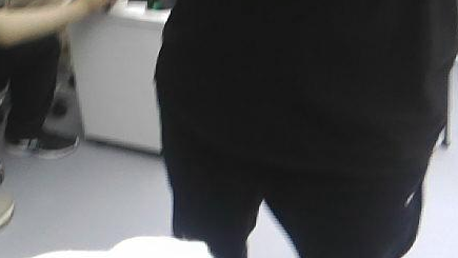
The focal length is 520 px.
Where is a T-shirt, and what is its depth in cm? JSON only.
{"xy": [307, 54], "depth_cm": 57.5}
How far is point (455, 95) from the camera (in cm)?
214.7
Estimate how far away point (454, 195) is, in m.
1.660
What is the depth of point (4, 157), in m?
1.864
